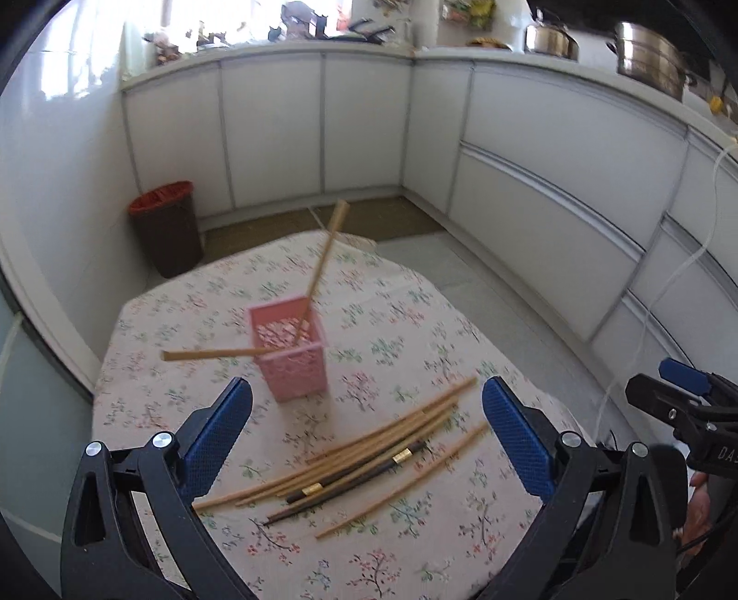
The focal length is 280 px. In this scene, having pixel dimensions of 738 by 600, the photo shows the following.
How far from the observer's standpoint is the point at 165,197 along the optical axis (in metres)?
0.835

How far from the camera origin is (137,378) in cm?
31.2

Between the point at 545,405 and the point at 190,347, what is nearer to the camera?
the point at 545,405

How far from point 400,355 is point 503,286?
718 mm

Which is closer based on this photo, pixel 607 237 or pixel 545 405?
pixel 545 405

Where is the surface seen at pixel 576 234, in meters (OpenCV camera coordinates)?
(0.551, -0.180, 0.593)

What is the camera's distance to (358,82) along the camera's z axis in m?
0.923

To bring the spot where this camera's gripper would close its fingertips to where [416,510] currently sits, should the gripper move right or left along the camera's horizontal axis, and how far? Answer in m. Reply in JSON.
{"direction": "right", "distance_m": 0.050}

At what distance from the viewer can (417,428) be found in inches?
11.99

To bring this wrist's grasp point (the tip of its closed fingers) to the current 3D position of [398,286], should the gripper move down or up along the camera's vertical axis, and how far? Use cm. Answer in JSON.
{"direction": "up", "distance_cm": 6.2}

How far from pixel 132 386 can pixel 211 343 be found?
0.154 m

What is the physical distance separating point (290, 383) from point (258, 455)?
95mm

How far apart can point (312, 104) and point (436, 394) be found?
1.122 metres

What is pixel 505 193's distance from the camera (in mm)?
788

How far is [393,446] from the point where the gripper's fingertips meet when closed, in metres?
0.205

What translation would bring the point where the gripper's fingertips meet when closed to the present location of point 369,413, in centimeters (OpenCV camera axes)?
(0.1, 9.8, 19.0)

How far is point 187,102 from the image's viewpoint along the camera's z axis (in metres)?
0.695

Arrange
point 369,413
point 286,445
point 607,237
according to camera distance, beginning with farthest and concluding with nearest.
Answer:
point 607,237 > point 369,413 > point 286,445

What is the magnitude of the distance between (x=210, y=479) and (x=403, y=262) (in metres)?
0.974

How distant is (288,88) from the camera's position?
0.838 meters

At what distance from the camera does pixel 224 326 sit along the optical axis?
40.4cm

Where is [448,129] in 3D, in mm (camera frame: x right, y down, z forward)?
(304, -665, 921)

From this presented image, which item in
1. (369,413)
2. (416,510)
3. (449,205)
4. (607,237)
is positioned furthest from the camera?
(449,205)

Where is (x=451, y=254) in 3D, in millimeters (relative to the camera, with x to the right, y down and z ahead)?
(321, -184, 1065)

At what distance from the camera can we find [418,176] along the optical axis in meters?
1.211

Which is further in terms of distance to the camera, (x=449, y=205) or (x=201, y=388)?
(x=449, y=205)

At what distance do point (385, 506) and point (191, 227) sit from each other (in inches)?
40.00
